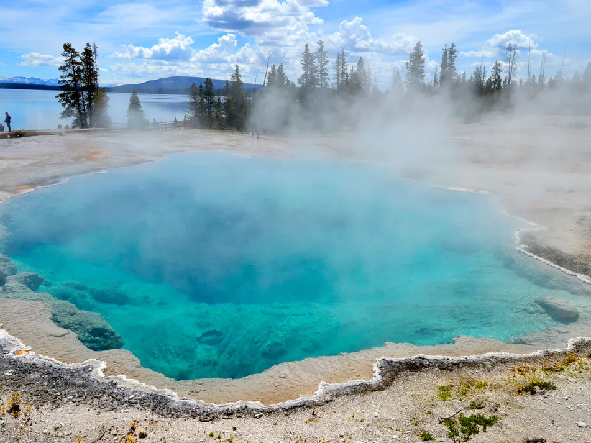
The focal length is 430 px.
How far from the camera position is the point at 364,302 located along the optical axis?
819 cm

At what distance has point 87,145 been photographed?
21.9 metres

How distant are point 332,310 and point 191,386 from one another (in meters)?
3.36

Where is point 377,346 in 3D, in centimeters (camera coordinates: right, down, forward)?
(127, 194, 668)

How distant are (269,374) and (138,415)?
1711 millimetres

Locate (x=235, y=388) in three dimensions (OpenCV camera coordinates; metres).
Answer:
(-0.75, 2.05, 5.23)

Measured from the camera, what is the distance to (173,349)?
6.62 meters

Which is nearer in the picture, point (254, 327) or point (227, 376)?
point (227, 376)

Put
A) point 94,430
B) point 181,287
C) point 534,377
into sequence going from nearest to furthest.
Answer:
point 94,430 < point 534,377 < point 181,287

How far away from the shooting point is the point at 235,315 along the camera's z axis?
771 cm

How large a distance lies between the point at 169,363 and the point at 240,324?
4.97ft

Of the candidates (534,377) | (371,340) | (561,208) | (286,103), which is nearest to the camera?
(534,377)

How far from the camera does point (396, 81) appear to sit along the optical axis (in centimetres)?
4451

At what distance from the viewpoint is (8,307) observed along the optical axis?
6.44 m

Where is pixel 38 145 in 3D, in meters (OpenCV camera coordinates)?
(-13.04, -3.89, 21.25)

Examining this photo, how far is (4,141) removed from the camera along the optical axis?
21593 mm

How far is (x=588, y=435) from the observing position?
411cm

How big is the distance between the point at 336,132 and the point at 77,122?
20.8m

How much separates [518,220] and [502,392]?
7.74m

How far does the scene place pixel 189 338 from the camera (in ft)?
22.8

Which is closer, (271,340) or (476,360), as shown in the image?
(476,360)

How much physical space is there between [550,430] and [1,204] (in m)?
13.1

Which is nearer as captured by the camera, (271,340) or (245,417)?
(245,417)
